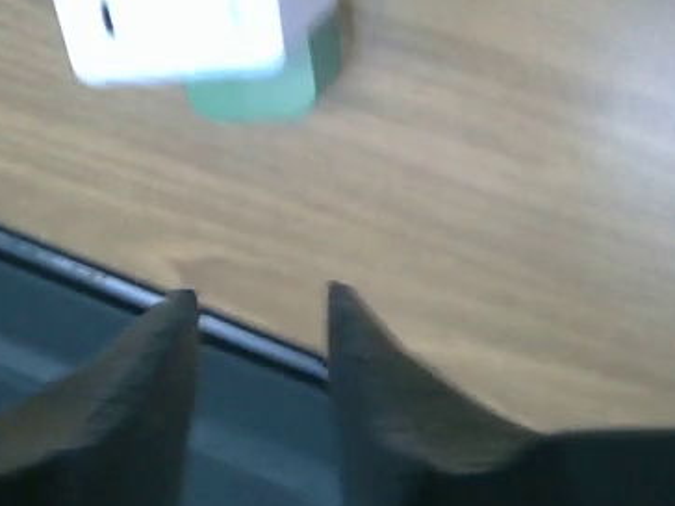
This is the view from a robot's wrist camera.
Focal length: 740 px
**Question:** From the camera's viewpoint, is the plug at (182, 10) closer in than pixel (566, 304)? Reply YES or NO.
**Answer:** YES.

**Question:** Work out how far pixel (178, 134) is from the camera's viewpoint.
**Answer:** ~275 mm.

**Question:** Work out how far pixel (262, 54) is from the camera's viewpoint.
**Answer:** ~161 mm.

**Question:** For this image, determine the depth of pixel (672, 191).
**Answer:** ~247 mm.

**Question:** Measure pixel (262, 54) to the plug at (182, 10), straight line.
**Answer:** ~20 mm.

